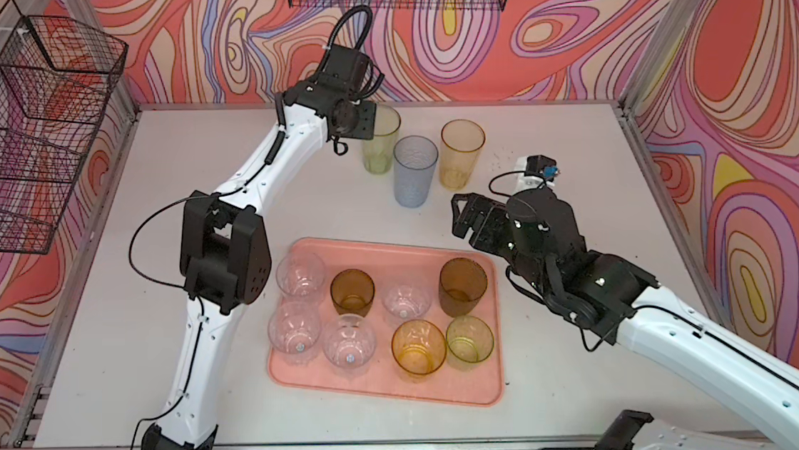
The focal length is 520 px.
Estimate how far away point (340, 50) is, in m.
0.773
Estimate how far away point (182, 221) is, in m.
0.596
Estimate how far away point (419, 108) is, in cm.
126.8
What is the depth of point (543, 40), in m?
1.146
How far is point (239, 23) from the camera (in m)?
1.103
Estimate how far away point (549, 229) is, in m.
0.560
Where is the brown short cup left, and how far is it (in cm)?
(352, 288), 87.2 cm
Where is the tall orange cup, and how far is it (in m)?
(461, 140), 0.989 m
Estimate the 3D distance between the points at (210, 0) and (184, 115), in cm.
31.7
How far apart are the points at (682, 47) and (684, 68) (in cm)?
4.8
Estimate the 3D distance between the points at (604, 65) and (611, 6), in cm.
16.4
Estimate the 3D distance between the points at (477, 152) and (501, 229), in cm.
30.6
